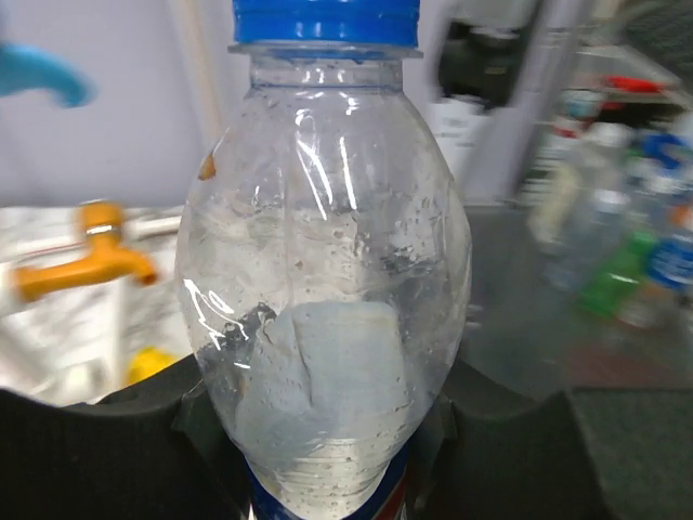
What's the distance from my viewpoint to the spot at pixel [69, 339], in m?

0.614 m or so.

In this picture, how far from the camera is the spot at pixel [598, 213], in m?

Roughly 0.603 m.

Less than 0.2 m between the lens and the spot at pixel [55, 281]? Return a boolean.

false

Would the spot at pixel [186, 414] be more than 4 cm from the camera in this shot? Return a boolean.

true

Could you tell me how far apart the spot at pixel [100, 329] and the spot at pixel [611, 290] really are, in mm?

About 763 mm.

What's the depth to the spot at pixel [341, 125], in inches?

Somewhere near 2.8 in.

